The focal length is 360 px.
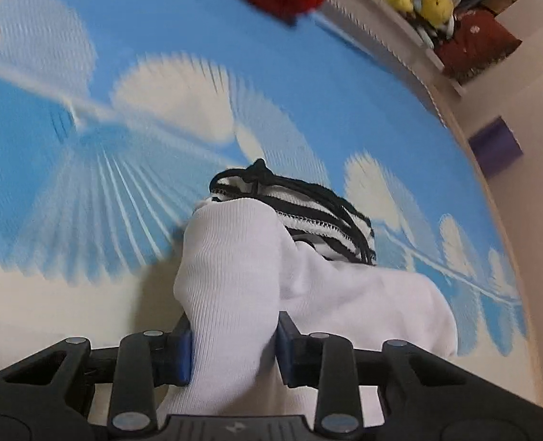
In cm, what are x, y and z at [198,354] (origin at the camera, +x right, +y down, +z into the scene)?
(-2.5, 4.7, 11.5)

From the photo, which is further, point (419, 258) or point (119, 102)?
point (419, 258)

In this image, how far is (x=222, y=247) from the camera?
0.142 m

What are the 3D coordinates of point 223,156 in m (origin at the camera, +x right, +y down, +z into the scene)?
(-0.045, -0.061, 0.333)

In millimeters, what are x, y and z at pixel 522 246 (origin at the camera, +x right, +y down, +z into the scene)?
(995, 91, 1140)

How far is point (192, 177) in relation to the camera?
0.965 feet

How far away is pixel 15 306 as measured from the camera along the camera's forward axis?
0.511 feet

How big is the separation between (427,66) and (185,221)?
1.374m

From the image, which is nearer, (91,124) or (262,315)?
(262,315)

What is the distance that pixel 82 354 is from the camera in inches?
3.18

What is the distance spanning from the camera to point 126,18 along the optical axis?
34.4 centimetres

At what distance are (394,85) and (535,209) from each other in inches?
31.25

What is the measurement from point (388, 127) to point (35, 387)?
74.1 cm

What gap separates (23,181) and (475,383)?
25.5 cm

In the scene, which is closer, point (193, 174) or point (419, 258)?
point (193, 174)

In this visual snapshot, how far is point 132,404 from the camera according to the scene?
62 mm

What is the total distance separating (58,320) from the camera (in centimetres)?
17.0

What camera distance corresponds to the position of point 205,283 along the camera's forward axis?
0.431ft

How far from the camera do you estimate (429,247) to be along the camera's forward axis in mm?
544

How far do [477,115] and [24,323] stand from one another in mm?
1638

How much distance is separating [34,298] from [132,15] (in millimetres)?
352

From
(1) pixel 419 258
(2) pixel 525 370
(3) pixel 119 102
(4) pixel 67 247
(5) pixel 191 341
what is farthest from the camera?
(2) pixel 525 370

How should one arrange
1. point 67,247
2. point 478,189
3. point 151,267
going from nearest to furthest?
point 67,247
point 151,267
point 478,189
